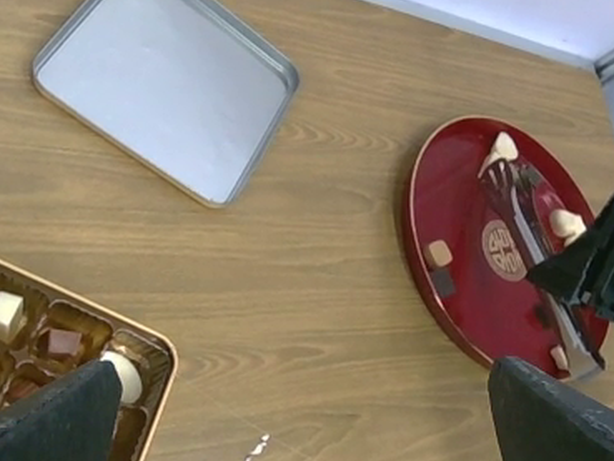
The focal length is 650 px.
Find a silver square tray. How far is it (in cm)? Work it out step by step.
Pixel: (153, 65)
Endpoints: (79, 9), (269, 142)
Span in the image = √((269 - 79)² + (142 - 9)²) = 232 px
True span ≈ 19.0 cm
Distance from the camera = focal length · true span / span in the image = 650 · 19.0 / 232 = 53.2 cm
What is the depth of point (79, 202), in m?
0.485
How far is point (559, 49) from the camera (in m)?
0.931
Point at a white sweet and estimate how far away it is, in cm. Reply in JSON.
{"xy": [5, 315], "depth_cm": 40.0}
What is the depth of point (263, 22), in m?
0.634
